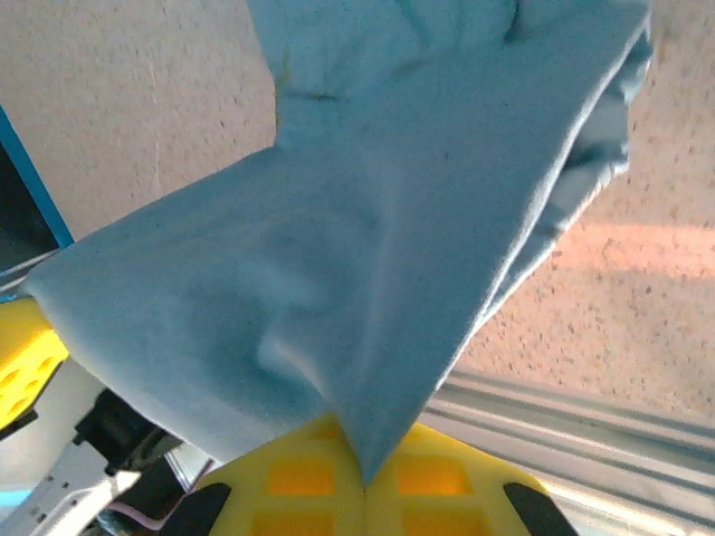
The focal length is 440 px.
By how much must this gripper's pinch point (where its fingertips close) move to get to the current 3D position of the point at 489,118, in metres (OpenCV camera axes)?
(0.048, -0.093, 0.072)

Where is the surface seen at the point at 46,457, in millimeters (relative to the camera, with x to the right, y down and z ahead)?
(-480, 284, 664)

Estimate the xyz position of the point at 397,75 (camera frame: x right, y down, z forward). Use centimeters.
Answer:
(1.9, -9.9, 21.8)

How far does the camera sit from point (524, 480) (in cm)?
6.3

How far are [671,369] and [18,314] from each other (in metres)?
0.319

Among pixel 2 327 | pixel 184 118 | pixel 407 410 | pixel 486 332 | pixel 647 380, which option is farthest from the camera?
pixel 184 118

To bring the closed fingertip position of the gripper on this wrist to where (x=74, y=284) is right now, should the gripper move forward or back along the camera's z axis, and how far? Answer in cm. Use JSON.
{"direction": "forward", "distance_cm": 8.1}

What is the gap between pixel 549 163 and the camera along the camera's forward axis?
0.143 meters

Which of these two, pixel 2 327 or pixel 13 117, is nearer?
pixel 2 327

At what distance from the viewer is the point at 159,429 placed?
43.9 cm

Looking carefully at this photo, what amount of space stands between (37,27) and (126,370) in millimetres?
414

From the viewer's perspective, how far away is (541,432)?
0.315 metres

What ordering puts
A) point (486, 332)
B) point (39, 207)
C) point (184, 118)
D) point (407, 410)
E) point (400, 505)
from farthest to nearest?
point (39, 207) > point (184, 118) > point (486, 332) > point (407, 410) > point (400, 505)

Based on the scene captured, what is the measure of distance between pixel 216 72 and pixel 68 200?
35.8cm

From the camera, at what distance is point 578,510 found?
334mm

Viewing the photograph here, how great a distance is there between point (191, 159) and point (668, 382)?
382 mm

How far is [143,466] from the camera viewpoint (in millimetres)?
439

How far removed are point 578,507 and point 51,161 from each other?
0.650m

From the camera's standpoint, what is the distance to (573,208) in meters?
0.209

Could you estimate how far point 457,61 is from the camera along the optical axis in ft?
0.646

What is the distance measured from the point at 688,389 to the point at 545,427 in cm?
9.6

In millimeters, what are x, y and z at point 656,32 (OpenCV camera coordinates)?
(122, -98, 177)

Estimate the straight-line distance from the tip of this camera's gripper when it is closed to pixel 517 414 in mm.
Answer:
262

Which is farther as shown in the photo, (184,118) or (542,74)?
(184,118)

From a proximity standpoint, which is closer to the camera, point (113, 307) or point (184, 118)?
point (113, 307)

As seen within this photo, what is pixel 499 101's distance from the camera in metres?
0.168

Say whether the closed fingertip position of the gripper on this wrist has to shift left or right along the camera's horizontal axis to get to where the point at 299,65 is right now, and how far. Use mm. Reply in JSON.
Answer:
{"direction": "left", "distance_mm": 36}
